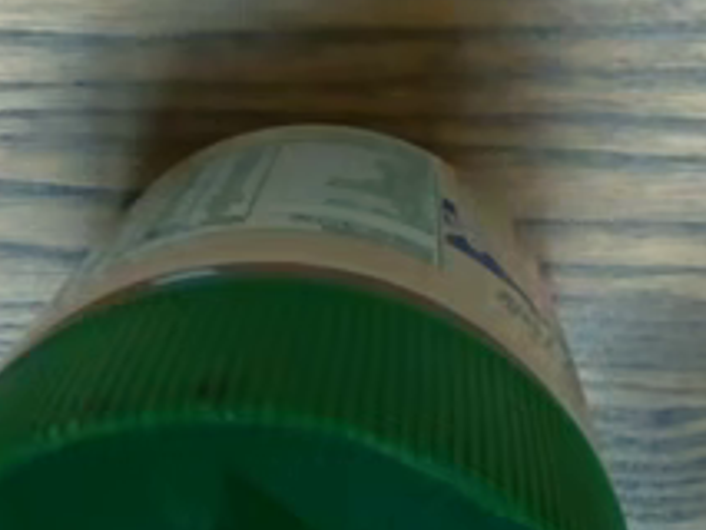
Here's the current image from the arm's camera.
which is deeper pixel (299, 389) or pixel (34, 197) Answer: pixel (34, 197)
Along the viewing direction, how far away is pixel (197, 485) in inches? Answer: 2.9
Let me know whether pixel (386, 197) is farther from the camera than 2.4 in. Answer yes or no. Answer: yes
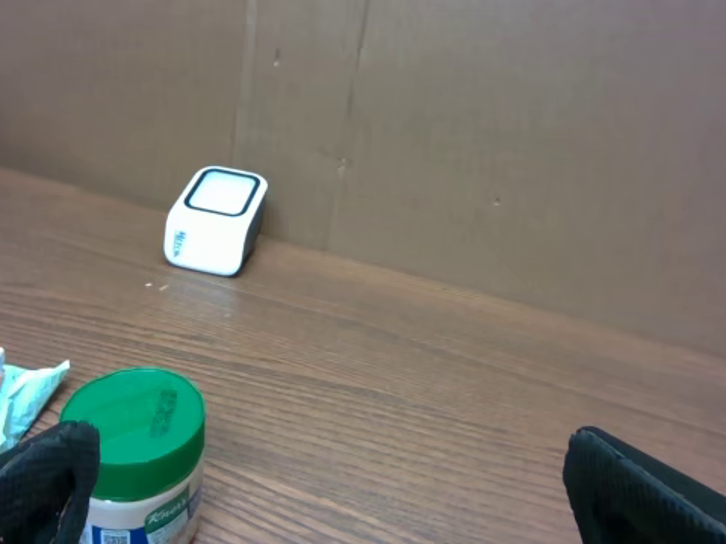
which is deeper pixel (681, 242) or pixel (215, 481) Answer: pixel (681, 242)
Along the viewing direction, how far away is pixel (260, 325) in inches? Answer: 18.4
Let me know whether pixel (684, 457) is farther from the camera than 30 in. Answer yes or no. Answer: no
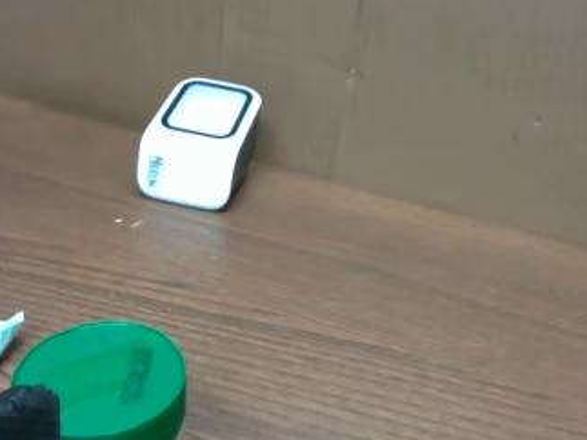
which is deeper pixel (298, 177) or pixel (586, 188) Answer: pixel (298, 177)
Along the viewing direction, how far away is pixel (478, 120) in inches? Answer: 23.0
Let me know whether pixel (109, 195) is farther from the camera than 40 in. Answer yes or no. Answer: no
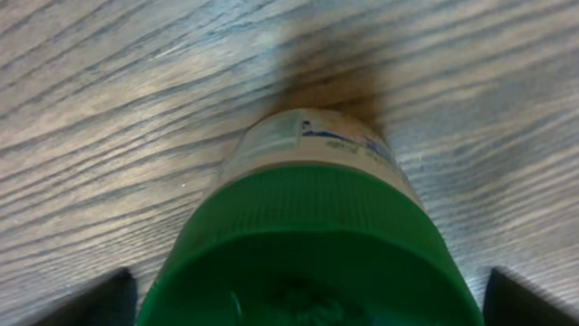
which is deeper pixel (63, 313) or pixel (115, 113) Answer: pixel (115, 113)
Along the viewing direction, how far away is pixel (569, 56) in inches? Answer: 4.8
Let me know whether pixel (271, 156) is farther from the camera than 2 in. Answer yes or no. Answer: yes
